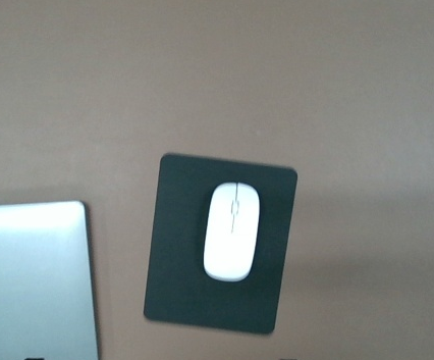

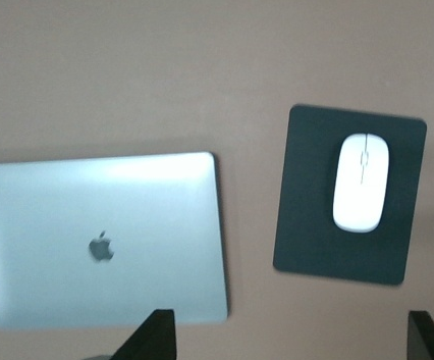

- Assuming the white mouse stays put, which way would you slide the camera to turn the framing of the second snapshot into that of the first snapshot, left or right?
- Right.
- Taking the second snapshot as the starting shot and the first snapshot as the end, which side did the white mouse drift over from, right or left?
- Right.
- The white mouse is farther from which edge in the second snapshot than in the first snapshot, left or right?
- Left.
